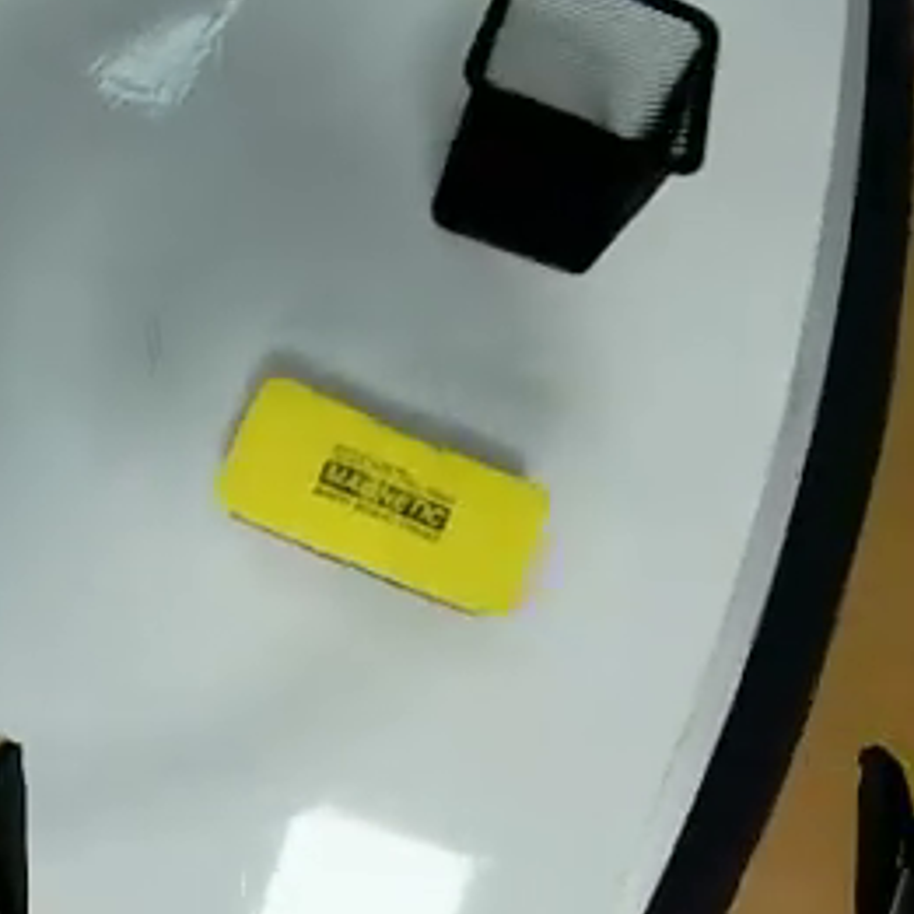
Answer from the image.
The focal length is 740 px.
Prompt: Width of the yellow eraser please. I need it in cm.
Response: 4.7 cm.

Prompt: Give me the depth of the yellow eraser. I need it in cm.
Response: 24.6 cm.

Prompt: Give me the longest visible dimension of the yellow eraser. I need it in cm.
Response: 11.3 cm.

